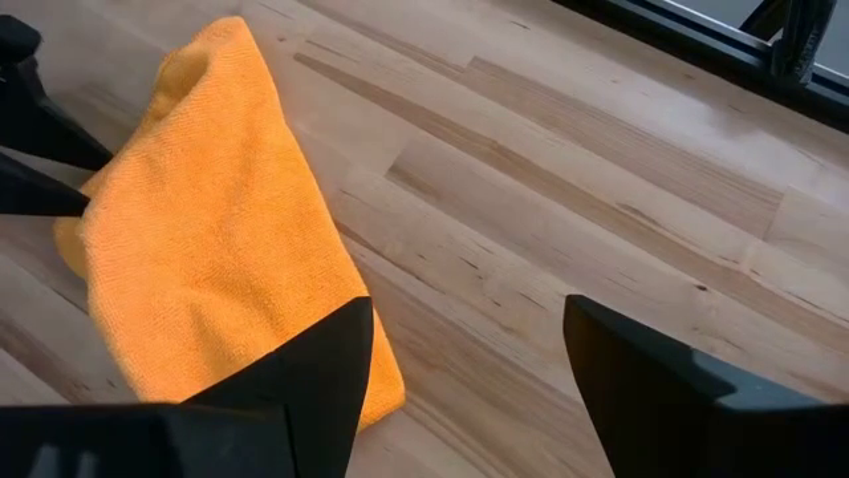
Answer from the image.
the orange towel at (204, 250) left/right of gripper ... left
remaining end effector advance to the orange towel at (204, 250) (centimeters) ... 15.2
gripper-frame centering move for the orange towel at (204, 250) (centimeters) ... left: 15.3, down: 4.4
